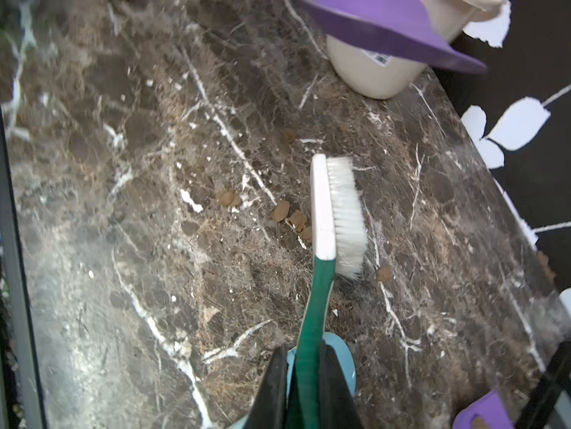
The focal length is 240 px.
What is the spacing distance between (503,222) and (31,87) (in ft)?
2.324

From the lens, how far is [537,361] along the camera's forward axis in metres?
0.348

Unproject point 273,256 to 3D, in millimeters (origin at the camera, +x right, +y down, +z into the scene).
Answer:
(-13, 46, 277)

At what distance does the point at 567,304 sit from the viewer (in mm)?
433

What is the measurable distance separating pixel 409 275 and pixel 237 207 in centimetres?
25.1

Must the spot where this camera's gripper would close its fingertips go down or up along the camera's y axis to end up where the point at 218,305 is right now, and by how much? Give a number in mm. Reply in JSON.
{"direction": "down", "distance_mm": 33}

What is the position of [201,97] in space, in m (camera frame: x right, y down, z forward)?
(-0.107, -0.140, 0.320)

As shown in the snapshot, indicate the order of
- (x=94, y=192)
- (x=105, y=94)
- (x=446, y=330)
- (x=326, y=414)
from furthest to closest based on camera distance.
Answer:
(x=446, y=330), (x=105, y=94), (x=94, y=192), (x=326, y=414)

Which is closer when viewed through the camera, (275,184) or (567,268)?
(275,184)

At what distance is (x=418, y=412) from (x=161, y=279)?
1.045 ft

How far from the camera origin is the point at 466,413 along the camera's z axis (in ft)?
0.882

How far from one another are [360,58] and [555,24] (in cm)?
34.8

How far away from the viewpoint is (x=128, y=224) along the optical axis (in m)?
0.245

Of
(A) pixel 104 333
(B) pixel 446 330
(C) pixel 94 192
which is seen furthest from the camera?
(B) pixel 446 330

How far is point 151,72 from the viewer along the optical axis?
310 millimetres

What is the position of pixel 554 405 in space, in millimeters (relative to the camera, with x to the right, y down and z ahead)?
(361, 239, 293)

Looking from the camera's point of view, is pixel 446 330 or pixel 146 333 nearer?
pixel 146 333

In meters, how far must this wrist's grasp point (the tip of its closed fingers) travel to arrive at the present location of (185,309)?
0.176

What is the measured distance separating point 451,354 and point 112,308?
39.8 centimetres

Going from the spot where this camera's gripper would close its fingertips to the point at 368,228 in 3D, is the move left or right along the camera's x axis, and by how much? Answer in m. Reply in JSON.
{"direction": "right", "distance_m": 0.112}

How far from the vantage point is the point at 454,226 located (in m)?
0.388

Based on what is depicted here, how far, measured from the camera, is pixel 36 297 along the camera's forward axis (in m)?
0.207

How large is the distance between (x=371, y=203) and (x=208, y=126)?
243mm

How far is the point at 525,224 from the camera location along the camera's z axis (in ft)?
1.542

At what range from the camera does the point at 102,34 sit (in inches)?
12.06

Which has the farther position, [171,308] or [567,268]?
[567,268]

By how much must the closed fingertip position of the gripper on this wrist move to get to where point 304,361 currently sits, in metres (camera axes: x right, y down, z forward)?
(0.001, -0.003, -0.008)
